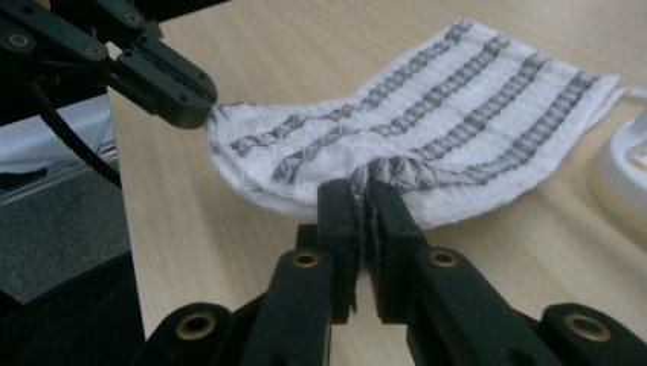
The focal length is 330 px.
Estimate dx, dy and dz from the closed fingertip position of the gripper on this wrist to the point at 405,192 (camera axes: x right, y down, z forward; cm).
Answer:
(2.0, -0.3, 0.5)

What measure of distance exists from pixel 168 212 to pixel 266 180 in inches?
4.62

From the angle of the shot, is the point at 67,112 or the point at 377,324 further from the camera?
the point at 67,112

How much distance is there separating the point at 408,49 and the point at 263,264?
21.8cm

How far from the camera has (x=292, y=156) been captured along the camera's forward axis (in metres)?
0.128

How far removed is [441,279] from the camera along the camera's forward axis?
62 mm

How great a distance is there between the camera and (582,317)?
0.178 ft

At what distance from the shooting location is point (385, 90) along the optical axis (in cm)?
25.0

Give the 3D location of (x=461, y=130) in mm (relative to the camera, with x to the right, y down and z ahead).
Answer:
(92, -35, 219)

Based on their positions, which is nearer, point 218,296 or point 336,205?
point 336,205

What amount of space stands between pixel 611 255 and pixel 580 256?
0.014 m

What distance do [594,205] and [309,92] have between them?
19.8cm

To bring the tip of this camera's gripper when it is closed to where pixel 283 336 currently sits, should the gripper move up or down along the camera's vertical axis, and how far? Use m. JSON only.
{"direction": "down", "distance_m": 0.016}

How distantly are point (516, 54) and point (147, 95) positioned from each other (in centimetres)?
27.0

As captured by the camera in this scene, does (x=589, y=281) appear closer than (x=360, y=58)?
Yes

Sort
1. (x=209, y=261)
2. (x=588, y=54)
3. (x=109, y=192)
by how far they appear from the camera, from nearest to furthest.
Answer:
(x=209, y=261) < (x=588, y=54) < (x=109, y=192)

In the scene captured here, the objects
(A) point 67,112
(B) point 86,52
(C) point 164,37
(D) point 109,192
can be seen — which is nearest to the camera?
(B) point 86,52

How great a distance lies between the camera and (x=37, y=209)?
3.571ft

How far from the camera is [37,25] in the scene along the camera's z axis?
0.403ft

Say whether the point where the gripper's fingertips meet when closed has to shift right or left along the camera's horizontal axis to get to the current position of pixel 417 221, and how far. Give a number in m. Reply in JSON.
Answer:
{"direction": "right", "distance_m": 0.023}

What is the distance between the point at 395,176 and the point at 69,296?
1.261 ft

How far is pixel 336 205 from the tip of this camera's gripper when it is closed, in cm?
2.5

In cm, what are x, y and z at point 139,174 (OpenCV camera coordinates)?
(-12.6, -0.6, 22.7)

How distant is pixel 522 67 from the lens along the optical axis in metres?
0.254

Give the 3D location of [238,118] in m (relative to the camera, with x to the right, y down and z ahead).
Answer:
(-0.037, -0.029, 0.148)

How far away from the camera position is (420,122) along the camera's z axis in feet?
0.743

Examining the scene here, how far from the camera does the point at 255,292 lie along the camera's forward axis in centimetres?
17.0
